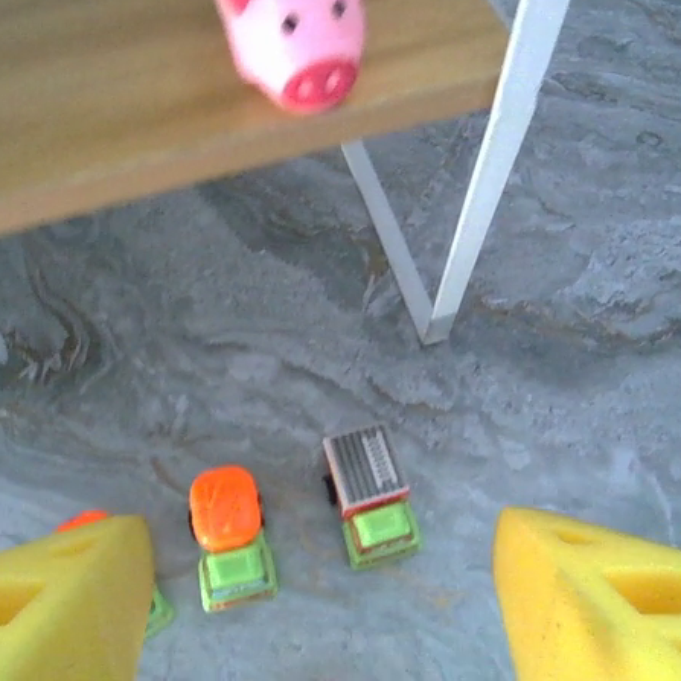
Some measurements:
Pulling a string tight with the orange truck @ column 233, row 535 as the anchor and the grey-topped truck @ column 367, row 476 as the far end, which way does it stretch in the image, left or right?
A: left
B: right
-> B
With the camera turning leftward, would whatever is at the centre of the current view leave the shot later or earlier than the orange truck @ column 233, row 535?
A: later
B: earlier
-> B
